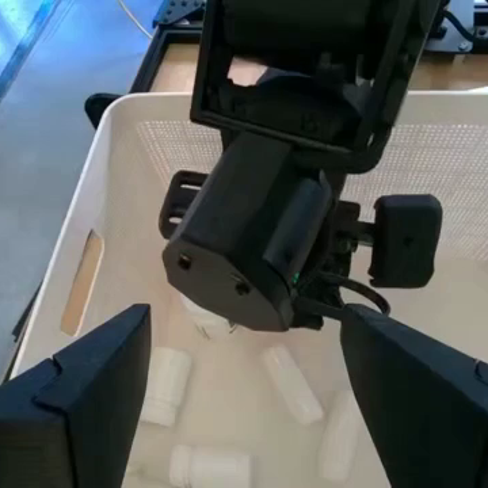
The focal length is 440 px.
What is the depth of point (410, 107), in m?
0.314
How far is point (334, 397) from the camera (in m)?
0.414
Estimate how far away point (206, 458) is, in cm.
39.6
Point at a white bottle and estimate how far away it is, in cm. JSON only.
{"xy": [279, 365], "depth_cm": 43.4}
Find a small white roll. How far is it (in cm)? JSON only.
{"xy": [213, 330], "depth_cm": 43.8}
